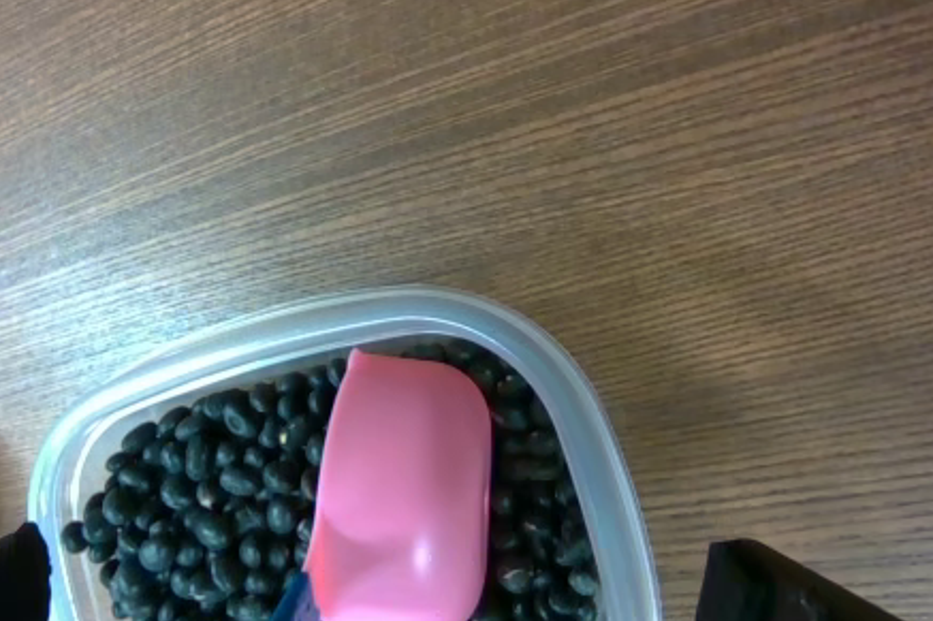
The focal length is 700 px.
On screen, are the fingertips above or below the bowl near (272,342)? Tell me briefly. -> In the picture, the fingertips are below the bowl near (272,342).
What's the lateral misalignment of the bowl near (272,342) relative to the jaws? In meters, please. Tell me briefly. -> Something like 0.029 meters left.
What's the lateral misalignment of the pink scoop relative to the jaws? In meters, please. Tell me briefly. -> Something like 0.003 meters right.
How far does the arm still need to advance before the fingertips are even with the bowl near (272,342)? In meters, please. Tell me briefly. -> 0.083 meters forward.
